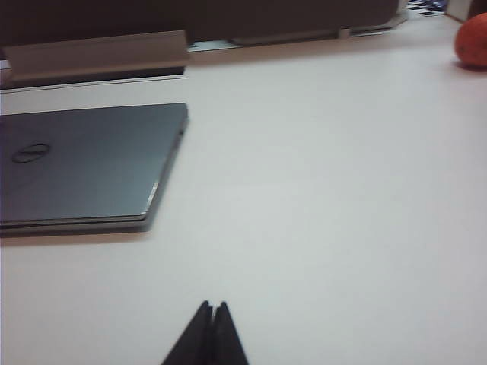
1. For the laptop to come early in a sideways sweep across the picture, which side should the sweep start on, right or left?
left
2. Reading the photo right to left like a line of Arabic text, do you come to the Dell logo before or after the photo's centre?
after
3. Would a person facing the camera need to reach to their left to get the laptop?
no
